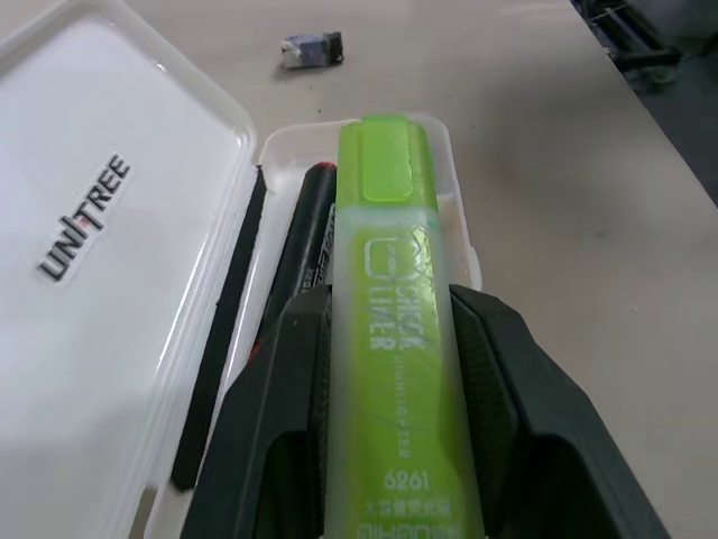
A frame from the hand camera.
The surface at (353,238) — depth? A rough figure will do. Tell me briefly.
Along the camera's viewing axis, the surface at (353,238) is 9 centimeters out.

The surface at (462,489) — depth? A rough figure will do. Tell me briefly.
Along the camera's viewing axis, the surface at (462,489) is 7 centimeters out.

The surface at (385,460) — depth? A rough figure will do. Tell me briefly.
Along the camera's viewing axis, the surface at (385,460) is 7 centimeters out.

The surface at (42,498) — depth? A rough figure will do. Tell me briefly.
Along the camera's viewing axis, the surface at (42,498) is 10 centimeters out.

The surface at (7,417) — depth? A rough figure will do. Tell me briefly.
Along the camera's viewing axis, the surface at (7,417) is 10 centimeters out.

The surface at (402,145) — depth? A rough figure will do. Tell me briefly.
Along the camera's viewing axis, the surface at (402,145) is 11 centimeters out.

